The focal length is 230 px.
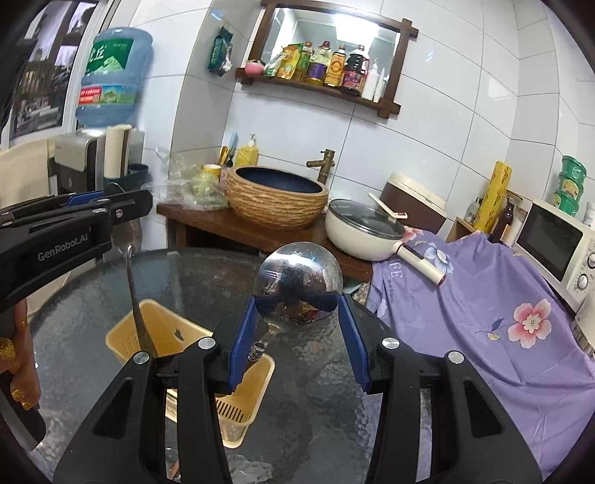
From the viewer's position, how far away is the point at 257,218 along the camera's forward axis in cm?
73.5

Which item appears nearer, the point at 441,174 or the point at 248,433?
the point at 248,433

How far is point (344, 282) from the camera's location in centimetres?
77.4

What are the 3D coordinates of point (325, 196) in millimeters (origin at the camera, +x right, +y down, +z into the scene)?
(102, -154, 788)

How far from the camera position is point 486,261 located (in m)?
0.658

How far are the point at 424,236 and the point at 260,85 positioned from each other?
99.2 centimetres

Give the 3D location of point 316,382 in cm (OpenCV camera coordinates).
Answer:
(3.1, 22.9, 31.9)

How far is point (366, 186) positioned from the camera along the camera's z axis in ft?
3.397

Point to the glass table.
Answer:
[208, 275]

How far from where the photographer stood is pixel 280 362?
0.339m

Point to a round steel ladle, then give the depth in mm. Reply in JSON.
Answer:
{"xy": [297, 285], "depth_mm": 116}

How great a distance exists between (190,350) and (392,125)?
3.640 feet

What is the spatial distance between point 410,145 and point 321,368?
39.45 inches

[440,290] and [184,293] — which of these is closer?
[184,293]

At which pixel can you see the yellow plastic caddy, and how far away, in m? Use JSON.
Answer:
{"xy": [160, 327], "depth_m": 0.196}

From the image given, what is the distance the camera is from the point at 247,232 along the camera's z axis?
0.707 metres

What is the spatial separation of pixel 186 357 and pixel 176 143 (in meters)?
0.865

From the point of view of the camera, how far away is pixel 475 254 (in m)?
0.732

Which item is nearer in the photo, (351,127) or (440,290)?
(440,290)

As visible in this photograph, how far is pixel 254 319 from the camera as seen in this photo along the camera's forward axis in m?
0.105
